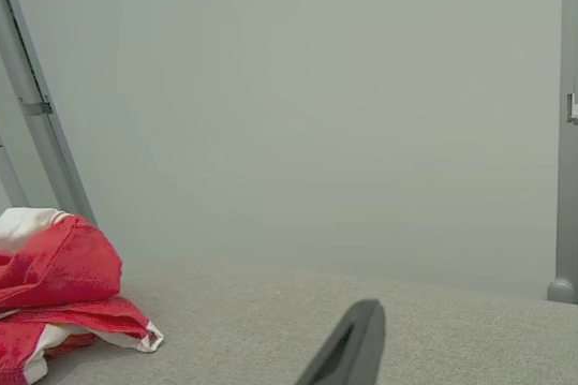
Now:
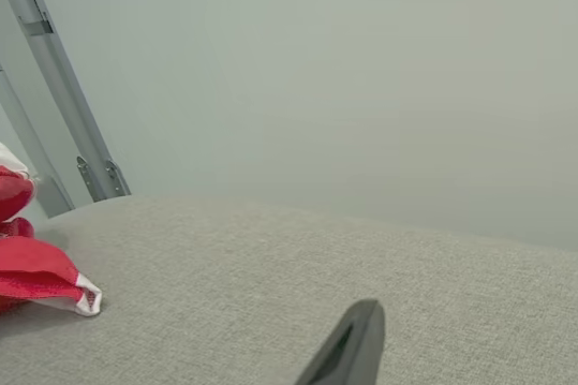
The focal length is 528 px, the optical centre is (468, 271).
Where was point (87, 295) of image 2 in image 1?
[148, 333]
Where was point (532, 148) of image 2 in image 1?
[489, 218]
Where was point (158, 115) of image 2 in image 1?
[149, 187]
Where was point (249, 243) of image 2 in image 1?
[268, 295]
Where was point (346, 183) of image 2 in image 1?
[326, 248]
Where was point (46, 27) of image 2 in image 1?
[45, 108]
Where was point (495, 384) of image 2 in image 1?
[474, 384]
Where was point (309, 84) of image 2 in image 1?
[297, 163]
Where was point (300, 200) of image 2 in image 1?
[282, 263]
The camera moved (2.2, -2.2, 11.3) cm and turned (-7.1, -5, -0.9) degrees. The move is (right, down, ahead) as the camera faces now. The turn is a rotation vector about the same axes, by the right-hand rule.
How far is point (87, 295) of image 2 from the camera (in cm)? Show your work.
In image 1: (148, 333)
Lens distortion: small
With the camera's turn undone = (148, 333) rotated by (7.1, 5, 0.9) degrees = (209, 261)
Shift in x = 209 − 87 = 122 px
Pixels from centre = 209 − 468 = -259 px
Depth = (focal length × move right − pixels from centre × move ahead) ÷ shift = (528 × 2.2 − (-259) × 11.3) ÷ 122 = (1161.6 − (-2926.7)) ÷ 122 = 4088.3 ÷ 122 = 33.5 cm
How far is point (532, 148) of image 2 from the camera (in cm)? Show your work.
In image 1: (489, 218)
Lens distortion: small
With the camera's turn undone = (489, 218) rotated by (7.1, 5, 0.9) degrees = (538, 151)
Shift in x = 538 − 532 = 6 px, too small to triangulate
Estimated depth ≈ 64.7 cm
